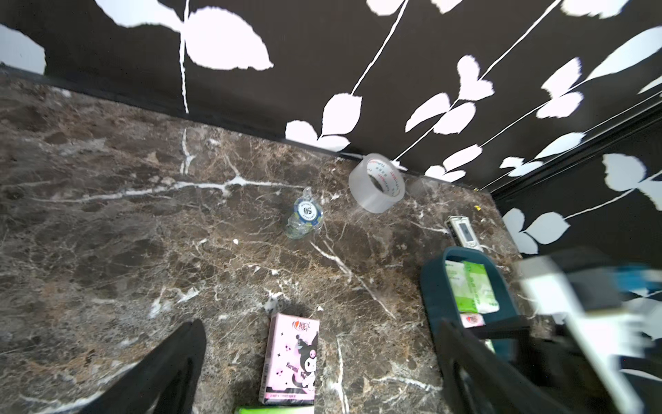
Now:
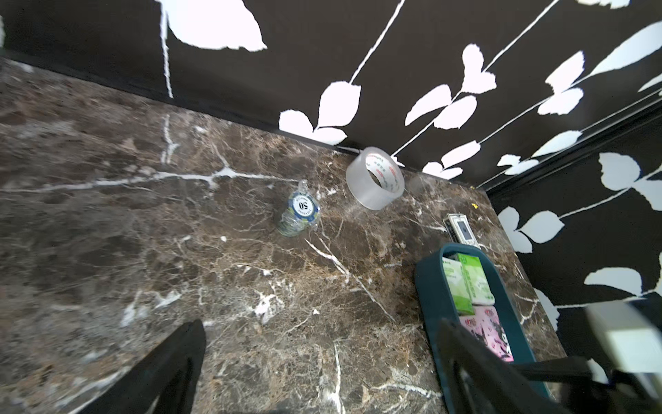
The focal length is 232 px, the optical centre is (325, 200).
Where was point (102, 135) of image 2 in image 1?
[129, 150]
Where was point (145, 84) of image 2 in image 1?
[165, 102]
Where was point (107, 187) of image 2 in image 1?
[134, 196]
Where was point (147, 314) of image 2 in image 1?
[170, 308]
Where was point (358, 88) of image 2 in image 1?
[359, 99]
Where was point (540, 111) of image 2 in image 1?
[539, 115]
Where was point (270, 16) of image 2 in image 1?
[275, 38]
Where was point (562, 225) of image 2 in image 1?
[567, 226]
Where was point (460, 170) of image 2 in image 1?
[463, 172]
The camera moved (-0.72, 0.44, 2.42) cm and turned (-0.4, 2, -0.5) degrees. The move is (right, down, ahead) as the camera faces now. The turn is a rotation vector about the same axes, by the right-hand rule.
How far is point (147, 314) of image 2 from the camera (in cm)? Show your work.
In image 1: (170, 308)
Lens distortion: small, but non-square pixels can throw off triangulation
Estimated depth ≈ 20.3 cm
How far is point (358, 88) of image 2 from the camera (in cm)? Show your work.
In image 1: (359, 99)
Lens distortion: small, but non-square pixels can throw off triangulation
Estimated depth ≈ 37.5 cm
